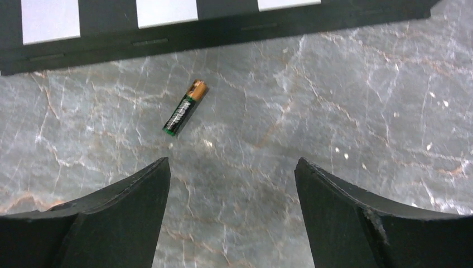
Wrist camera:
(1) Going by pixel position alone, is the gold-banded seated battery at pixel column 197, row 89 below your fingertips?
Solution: No.
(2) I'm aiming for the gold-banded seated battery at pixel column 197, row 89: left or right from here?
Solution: Left for the gold-banded seated battery at pixel column 197, row 89.
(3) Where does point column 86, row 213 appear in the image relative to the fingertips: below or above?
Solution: Point column 86, row 213 appears below the fingertips in the image.
